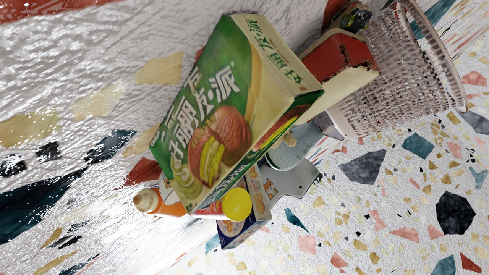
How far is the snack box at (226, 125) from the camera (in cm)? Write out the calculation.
Edges: (286, 42), (162, 170)
True size parallel to the image plane ~ 21.1 cm
Size in the image = sqrt((286 - 162)**2 + (170 - 42)**2) = 178 px
Focal length ~ 350 px
Depth = focal length * true size / size in the image = 350 * 21.1 / 178 = 41.5 cm
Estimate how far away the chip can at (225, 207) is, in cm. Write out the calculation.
Edges: (195, 217), (243, 188)
True size parallel to the image plane ~ 13.1 cm
Size in the image = sqrt((243 - 195)**2 + (217 - 188)**2) = 56 px
Depth = focal length * true size / size in the image = 350 * 13.1 / 56 = 81.9 cm
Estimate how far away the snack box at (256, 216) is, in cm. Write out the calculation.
Edges: (256, 164), (222, 249)
True size parallel to the image plane ~ 22.3 cm
Size in the image = sqrt((256 - 222)**2 + (249 - 164)**2) = 92 px
Depth = focal length * true size / size in the image = 350 * 22.3 / 92 = 84.8 cm
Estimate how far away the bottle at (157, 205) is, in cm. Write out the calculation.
Edges: (133, 199), (186, 211)
True size parallel to the image plane ~ 10.3 cm
Size in the image = sqrt((186 - 133)**2 + (211 - 199)**2) = 54 px
Depth = focal length * true size / size in the image = 350 * 10.3 / 54 = 66.8 cm
